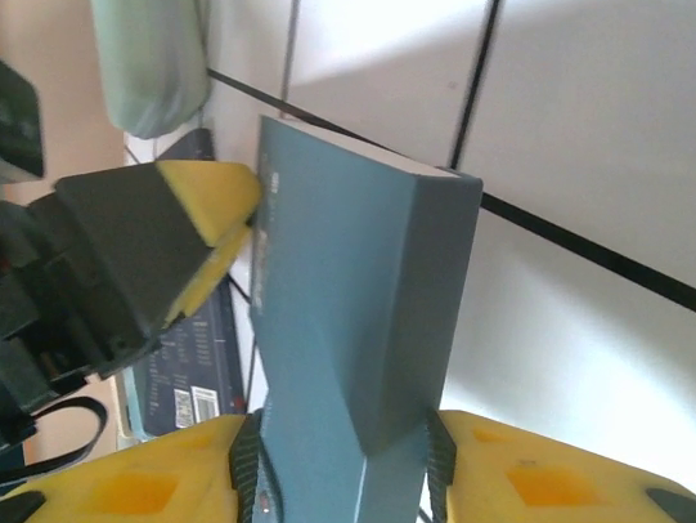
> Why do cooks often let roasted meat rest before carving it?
Resting helps the meat hold on to more of its juices when it is cut.
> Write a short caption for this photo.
A gripper with yellow fingers closes around a thick blue-grey object, with another gripper nearby.
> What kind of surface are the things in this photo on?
They are on a surface of white tiles with dark lines between them.
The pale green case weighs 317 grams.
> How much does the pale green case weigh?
317 grams
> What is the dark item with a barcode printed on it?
A book
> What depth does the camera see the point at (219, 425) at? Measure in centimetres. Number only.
8.3
